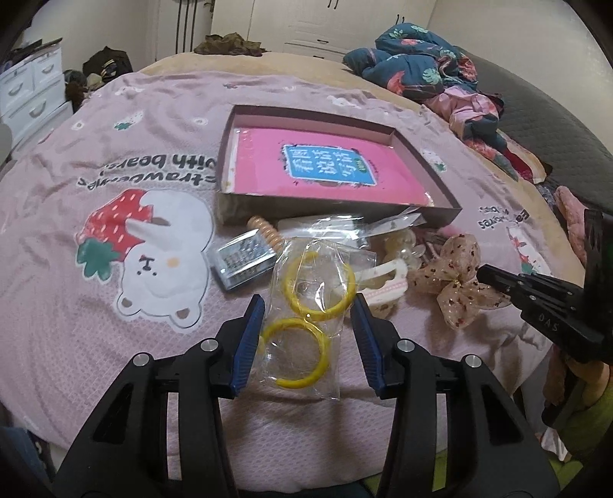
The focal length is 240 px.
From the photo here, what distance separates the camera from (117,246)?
164mm

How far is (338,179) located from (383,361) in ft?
0.865

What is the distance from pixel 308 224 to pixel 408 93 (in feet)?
3.814

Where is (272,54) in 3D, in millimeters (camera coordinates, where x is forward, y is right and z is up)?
(1151, -221, 1231)

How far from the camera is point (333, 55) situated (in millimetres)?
2004

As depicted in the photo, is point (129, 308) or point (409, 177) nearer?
point (129, 308)

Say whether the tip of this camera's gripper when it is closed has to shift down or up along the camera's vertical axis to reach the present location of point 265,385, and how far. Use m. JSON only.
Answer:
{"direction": "down", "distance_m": 0.054}

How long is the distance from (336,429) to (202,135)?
0.381 metres

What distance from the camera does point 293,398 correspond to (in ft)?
0.430

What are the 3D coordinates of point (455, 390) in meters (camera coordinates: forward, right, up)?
(0.057, 0.051, -0.050)

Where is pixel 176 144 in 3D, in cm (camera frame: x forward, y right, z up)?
(27.1, -18.1, 13.9)

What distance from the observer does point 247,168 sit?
27.8 cm

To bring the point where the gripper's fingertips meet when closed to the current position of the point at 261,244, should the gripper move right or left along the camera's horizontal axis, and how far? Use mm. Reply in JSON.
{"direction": "left", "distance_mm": 34}

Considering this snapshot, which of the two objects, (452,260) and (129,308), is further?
(452,260)

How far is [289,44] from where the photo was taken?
184.5 centimetres

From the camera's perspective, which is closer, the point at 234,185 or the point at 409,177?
the point at 234,185

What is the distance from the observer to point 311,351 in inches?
4.13

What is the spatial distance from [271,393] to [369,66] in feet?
4.911

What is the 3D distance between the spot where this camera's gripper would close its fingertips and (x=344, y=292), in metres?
0.030

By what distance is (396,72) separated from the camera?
0.917 m

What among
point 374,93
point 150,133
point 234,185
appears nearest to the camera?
point 234,185

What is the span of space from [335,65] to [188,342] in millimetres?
1655

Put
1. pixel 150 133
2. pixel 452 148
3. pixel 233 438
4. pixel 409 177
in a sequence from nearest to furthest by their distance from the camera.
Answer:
pixel 233 438, pixel 150 133, pixel 409 177, pixel 452 148

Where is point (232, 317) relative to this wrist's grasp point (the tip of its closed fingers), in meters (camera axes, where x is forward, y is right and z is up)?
(0.027, -0.053, -0.018)

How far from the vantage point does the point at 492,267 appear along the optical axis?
0.572 ft

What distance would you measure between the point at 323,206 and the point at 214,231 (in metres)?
0.104

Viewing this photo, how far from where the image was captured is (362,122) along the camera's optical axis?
0.385 m
